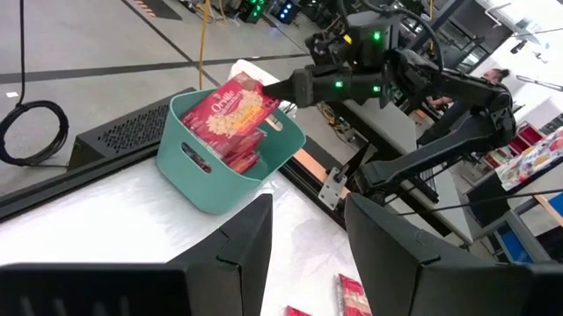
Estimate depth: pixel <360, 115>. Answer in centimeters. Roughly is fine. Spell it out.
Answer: Ninety-three centimetres
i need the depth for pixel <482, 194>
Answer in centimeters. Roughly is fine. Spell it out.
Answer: Three hundred ninety-two centimetres
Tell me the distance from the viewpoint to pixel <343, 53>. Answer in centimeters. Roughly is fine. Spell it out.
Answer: Forty-three centimetres
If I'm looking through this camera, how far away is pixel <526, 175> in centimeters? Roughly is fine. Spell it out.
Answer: Three hundred fifty-six centimetres
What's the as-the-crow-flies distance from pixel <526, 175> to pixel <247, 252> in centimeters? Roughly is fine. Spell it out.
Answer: Four hundred sixty-six centimetres
